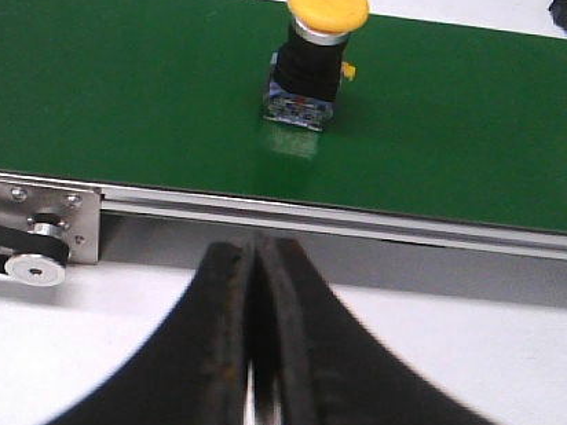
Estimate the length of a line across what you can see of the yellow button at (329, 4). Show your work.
True span ~ 3.7 cm
Edges: (288, 4), (368, 4)
Span in the image = 368 - 288 = 80 px
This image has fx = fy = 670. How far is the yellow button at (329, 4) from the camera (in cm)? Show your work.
Distance = focal length * true span / span in the image = 670 * 3.7 / 80 = 31.0 cm
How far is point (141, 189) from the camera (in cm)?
31.3
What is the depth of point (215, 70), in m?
0.368
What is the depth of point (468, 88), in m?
0.389
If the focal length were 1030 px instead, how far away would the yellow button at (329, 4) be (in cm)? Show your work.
Distance = focal length * true span / span in the image = 1030 * 3.7 / 80 = 47.6 cm
